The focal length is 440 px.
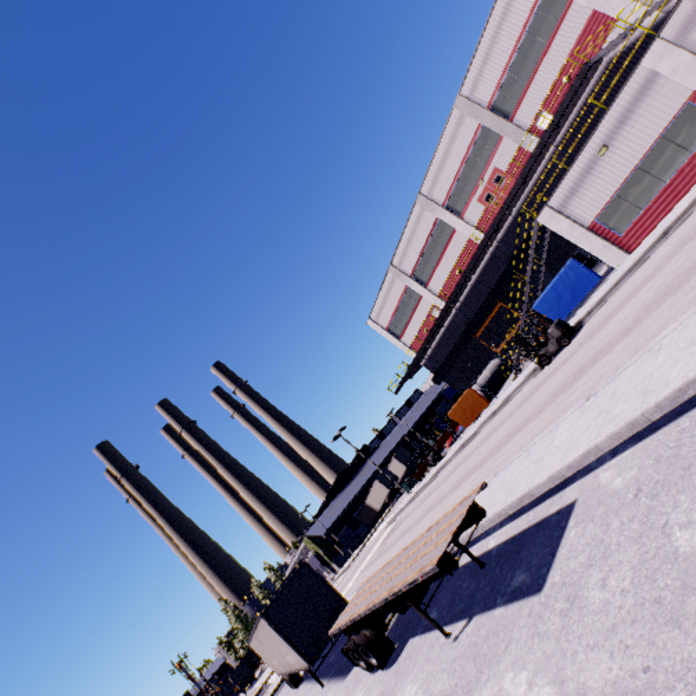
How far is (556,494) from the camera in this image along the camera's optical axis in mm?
10163

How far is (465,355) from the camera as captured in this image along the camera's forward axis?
143 feet

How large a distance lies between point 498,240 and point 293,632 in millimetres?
29839

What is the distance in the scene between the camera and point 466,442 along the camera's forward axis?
32.9 meters

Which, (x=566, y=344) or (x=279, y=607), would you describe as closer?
(x=279, y=607)

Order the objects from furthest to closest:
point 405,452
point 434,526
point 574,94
1. point 405,452
2. point 574,94
3. point 434,526

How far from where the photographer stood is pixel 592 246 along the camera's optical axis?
909 inches

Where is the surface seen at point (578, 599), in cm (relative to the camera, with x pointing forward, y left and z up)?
(648, -340, -368)

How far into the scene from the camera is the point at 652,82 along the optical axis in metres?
18.3

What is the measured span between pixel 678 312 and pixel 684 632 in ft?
27.5

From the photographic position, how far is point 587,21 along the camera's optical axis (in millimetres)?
24565

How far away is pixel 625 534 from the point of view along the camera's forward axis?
21.4ft

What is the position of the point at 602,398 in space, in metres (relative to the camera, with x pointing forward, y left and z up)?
(10.19, -5.94, -1.16)

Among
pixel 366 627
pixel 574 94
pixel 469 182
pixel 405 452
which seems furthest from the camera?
pixel 405 452

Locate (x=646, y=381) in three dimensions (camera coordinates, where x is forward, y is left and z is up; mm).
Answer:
(8408, -5770, -644)

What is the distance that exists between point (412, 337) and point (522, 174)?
21.7m

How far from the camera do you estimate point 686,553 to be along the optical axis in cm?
511

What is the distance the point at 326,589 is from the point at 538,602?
13.4m

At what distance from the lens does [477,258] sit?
35.0m

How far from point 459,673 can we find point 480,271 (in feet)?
108

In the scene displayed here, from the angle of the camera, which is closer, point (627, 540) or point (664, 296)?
point (627, 540)

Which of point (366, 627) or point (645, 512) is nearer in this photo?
point (645, 512)

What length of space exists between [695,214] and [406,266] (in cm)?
2703
